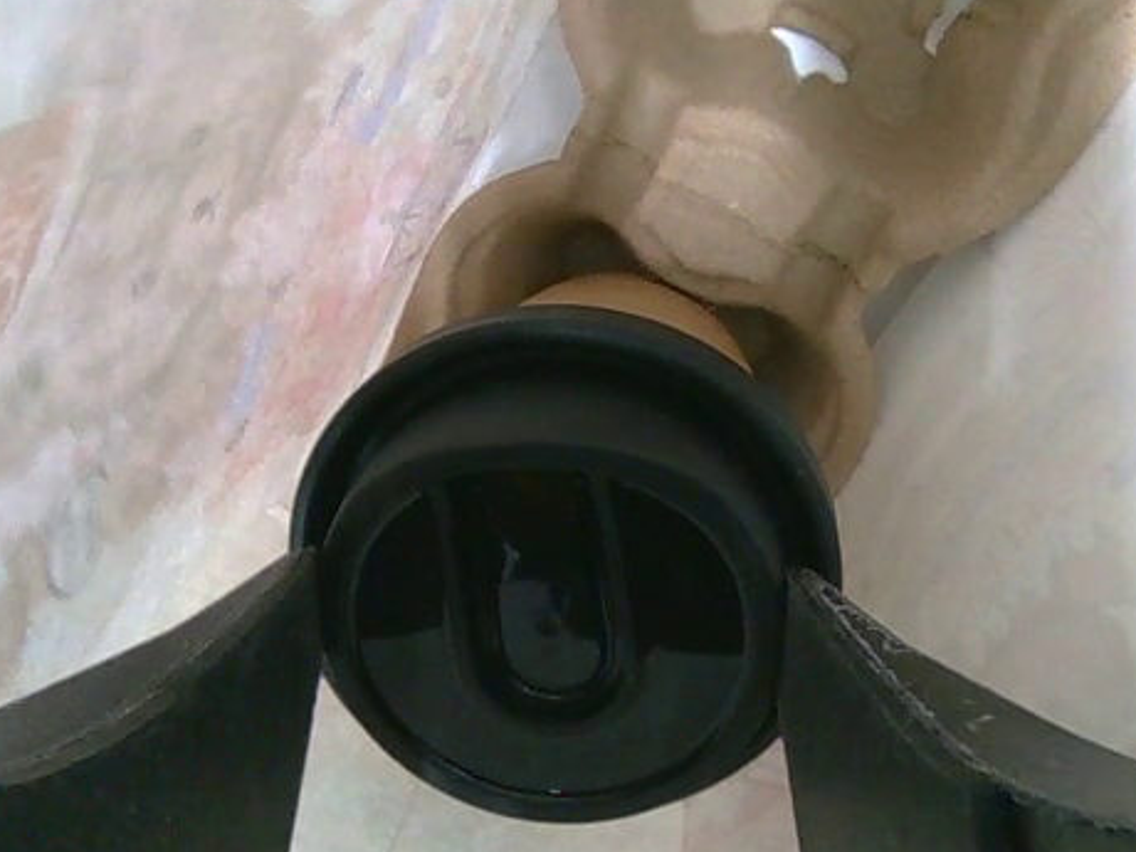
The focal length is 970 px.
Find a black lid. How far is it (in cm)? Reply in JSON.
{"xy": [559, 512], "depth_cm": 14.3}
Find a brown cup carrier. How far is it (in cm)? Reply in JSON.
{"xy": [843, 67], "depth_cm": 21.9}
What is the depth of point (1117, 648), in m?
0.208
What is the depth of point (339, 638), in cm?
14.2
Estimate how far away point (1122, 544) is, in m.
0.206
